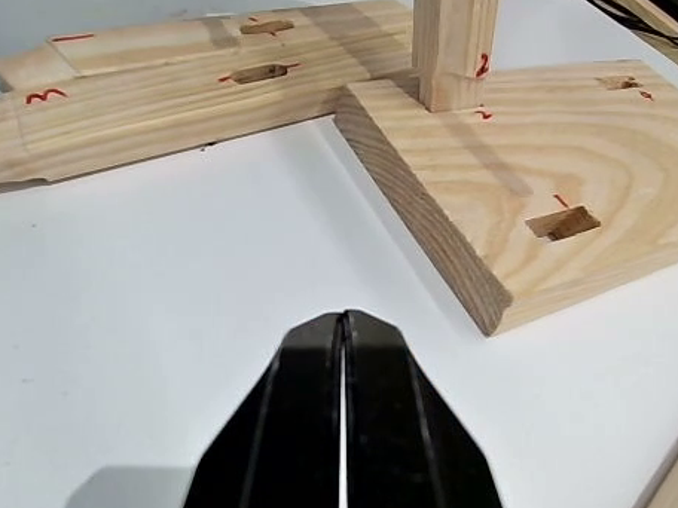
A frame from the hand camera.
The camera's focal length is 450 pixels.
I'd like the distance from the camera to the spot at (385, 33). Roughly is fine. 0.28 m
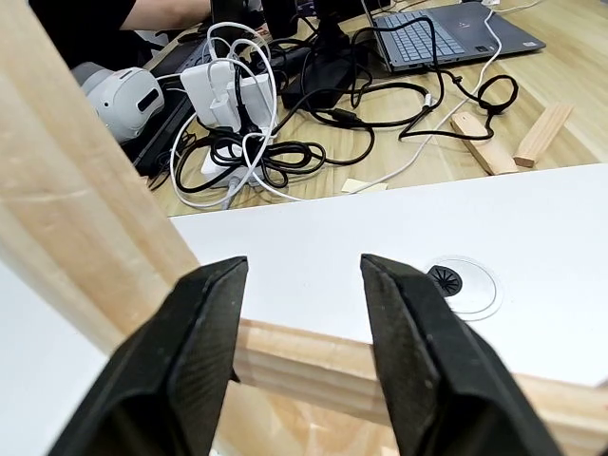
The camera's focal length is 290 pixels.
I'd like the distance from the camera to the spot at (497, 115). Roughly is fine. 0.37 m
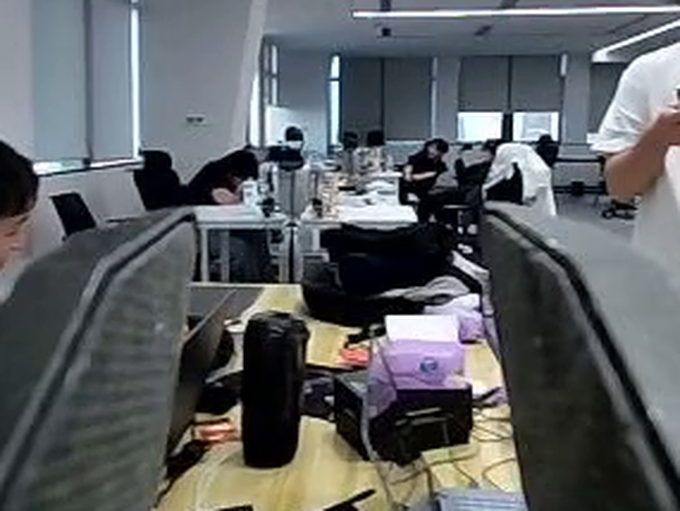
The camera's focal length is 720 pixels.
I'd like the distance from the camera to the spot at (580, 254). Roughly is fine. 0.08 m
